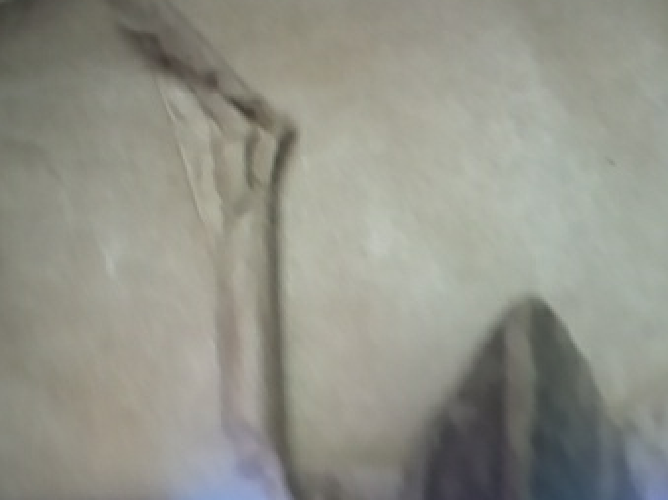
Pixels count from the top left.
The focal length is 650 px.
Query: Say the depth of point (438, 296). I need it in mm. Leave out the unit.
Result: 67
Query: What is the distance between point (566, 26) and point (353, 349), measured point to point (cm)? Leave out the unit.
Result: 4.3
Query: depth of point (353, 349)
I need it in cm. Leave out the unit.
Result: 6.7
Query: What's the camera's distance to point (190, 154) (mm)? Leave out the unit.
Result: 72
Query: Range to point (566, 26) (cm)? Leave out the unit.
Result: 7.3
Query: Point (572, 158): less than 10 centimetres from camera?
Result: Yes.
